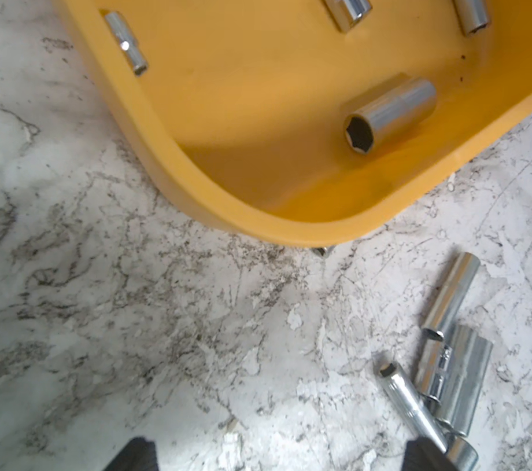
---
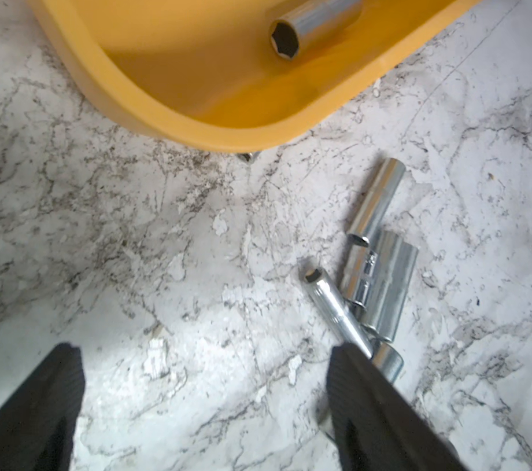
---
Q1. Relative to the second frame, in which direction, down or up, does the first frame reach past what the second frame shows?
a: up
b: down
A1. a

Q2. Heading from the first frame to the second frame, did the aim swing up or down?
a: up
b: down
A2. b

